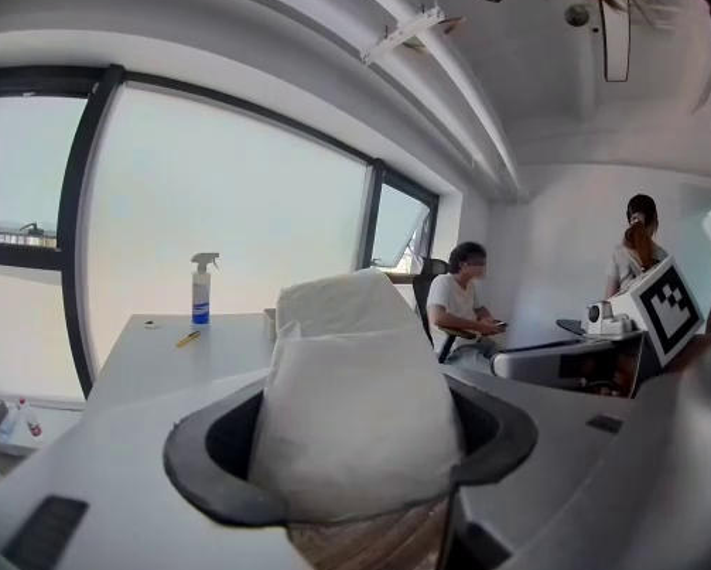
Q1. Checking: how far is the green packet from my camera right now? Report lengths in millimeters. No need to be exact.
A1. No green packet in this image

